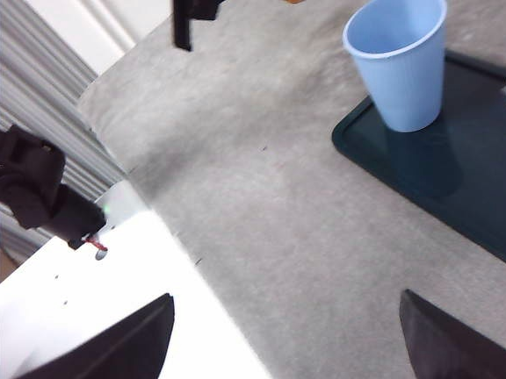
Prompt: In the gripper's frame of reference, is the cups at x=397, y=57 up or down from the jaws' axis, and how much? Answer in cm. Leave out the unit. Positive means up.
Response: 7.1

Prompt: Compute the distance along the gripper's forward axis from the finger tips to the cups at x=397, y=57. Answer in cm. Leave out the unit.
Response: 22.7

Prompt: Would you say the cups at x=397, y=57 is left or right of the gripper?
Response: right

